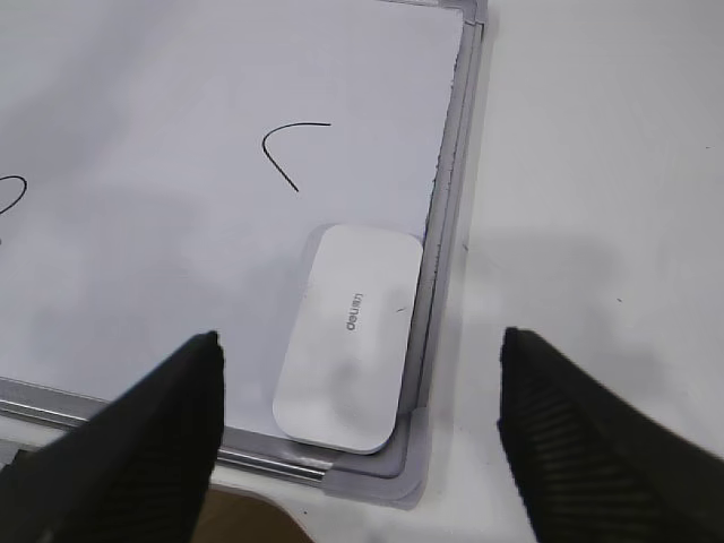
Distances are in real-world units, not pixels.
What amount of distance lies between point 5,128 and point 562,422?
470 millimetres

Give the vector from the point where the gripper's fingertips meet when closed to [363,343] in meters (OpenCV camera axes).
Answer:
(0.001, 0.023, 0.167)

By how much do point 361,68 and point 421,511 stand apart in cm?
33.9

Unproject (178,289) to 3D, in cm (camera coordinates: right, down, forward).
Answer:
(-11.5, 2.4, 34.4)

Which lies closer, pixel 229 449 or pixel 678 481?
pixel 678 481

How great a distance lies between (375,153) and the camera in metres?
0.408

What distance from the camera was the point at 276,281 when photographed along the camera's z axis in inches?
13.63

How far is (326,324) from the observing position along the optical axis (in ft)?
0.967

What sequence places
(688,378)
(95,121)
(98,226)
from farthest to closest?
(95,121)
(98,226)
(688,378)

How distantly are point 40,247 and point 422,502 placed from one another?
11.15 inches

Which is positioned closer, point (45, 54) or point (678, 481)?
point (678, 481)

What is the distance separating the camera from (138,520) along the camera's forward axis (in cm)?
7.9

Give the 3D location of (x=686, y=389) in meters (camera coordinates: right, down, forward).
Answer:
(0.181, 0.078, 0.315)

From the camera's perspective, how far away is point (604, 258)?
0.365m

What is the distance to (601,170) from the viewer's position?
0.408 meters

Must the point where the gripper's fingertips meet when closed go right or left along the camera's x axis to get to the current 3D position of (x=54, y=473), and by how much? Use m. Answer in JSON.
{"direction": "left", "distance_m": 0.038}

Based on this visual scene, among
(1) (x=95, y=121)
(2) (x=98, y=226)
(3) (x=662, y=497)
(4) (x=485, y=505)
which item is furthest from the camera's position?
(1) (x=95, y=121)

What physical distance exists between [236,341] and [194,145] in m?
0.168

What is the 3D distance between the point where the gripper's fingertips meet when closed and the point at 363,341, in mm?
169

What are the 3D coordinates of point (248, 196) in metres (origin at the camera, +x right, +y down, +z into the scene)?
(-0.081, -0.038, 0.386)

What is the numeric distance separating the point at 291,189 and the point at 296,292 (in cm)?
8.4

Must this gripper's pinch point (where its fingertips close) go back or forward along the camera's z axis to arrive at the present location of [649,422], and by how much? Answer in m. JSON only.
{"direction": "back", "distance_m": 0.039}

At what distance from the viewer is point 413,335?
31.9cm

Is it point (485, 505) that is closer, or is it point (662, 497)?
point (662, 497)

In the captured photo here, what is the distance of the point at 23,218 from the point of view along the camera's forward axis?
0.375 metres

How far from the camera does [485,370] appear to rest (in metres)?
0.322

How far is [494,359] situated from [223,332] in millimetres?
160
